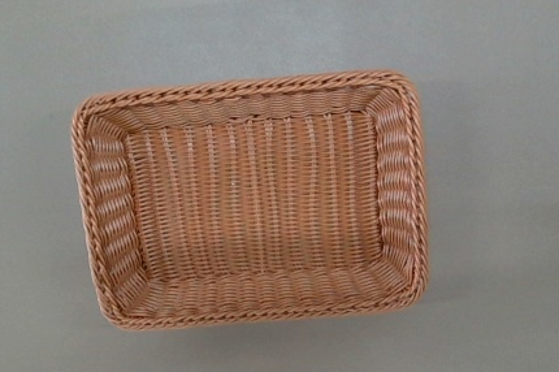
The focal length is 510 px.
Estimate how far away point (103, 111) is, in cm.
49.4
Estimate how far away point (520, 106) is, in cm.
54.6
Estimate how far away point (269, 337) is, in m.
0.59
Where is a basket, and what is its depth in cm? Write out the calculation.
Position in the image: (252, 199)
Edges: (83, 213), (424, 187)
Size in pixels = √((424 − 83)² + (213 − 187)²) = 342 px
True size ≈ 33.9 cm
Distance from the camera = focal length × true size / size in pixels = 510 × 33.9 / 342 = 50.6 cm
